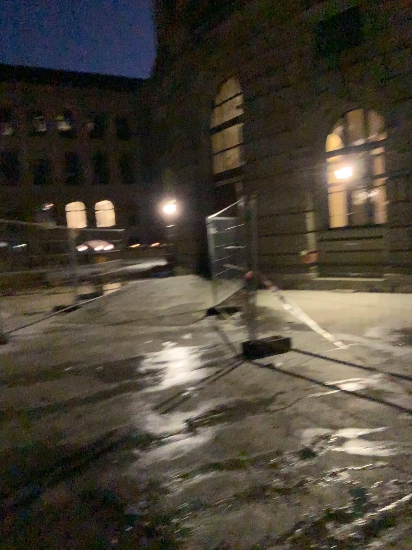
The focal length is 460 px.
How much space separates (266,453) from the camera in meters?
3.12

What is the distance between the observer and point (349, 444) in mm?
3162

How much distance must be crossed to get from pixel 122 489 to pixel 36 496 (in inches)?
19.9

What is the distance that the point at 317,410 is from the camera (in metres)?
3.81

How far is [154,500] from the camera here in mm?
2611

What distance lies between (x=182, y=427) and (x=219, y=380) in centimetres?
117

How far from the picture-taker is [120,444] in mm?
3371

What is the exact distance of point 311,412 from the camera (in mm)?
3773

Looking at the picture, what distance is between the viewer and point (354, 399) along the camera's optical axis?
3982 mm

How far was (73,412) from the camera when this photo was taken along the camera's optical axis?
4078 mm

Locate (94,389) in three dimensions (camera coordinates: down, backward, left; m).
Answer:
(1.23, -4.71, 1.14)

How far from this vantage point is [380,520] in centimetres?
232

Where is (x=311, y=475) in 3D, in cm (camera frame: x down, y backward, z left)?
(126, -280, -65)

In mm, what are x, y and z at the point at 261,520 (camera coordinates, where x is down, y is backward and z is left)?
(1310, -2389, -296)
